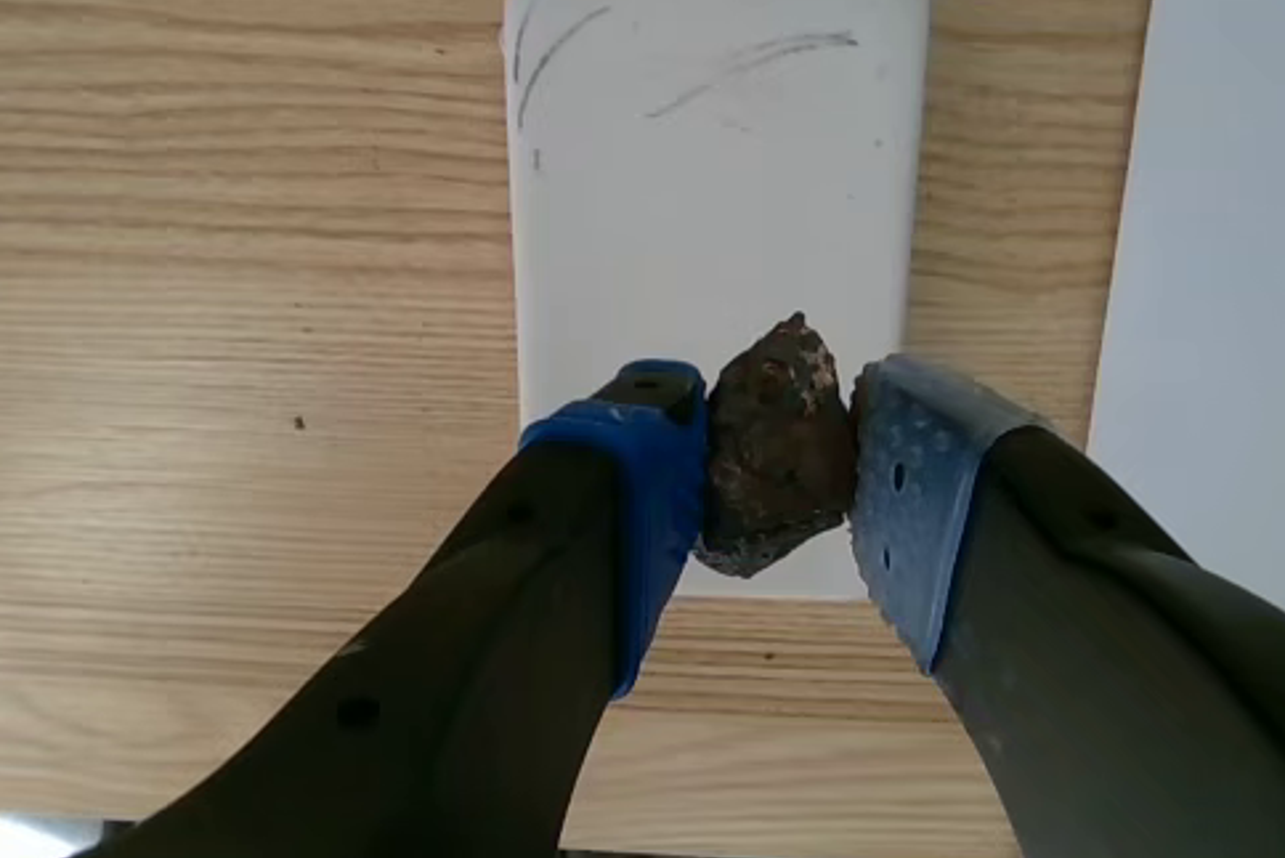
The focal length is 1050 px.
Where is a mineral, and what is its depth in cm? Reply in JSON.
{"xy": [776, 442], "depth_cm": 13.2}
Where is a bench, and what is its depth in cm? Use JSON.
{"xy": [144, 147], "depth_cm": 17.0}
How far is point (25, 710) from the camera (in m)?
0.209
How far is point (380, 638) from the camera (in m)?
0.083
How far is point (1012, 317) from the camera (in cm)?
17.0
